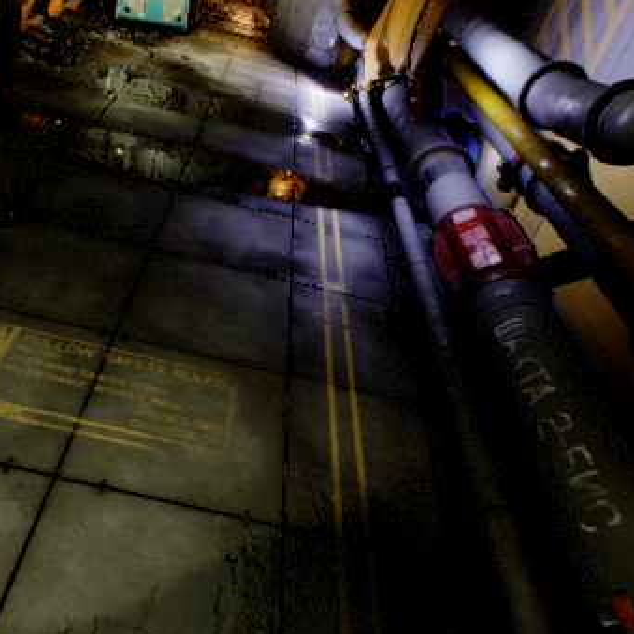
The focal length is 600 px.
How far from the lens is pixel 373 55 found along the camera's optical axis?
12.7 meters

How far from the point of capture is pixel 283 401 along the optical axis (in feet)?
15.9

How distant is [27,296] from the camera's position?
484 cm

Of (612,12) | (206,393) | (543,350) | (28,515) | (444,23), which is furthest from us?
(444,23)

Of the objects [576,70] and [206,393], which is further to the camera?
[576,70]

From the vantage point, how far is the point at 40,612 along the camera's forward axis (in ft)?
9.67

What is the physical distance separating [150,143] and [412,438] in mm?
5665

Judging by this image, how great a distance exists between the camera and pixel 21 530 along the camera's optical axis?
10.7 ft

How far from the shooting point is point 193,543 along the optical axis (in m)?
3.57

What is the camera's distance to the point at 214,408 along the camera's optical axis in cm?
452

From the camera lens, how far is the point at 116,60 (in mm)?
10884

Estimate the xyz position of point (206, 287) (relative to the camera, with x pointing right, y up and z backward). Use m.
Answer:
(-1.12, 0.29, -5.78)

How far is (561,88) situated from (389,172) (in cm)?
346

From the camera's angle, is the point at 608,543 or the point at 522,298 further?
the point at 522,298

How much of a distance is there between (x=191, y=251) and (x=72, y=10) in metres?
9.48

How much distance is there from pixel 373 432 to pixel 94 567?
7.85 feet

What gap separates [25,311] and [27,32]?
8.13 m

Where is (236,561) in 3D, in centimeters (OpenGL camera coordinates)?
(-51, -148, -358)

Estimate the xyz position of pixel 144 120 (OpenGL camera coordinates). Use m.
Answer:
(-2.68, 3.01, -8.84)

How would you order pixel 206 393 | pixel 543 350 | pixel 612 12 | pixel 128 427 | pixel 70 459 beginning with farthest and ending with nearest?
1. pixel 612 12
2. pixel 543 350
3. pixel 206 393
4. pixel 128 427
5. pixel 70 459

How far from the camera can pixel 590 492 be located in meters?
4.09

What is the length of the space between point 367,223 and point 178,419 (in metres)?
4.56

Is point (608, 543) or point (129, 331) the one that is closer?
point (608, 543)
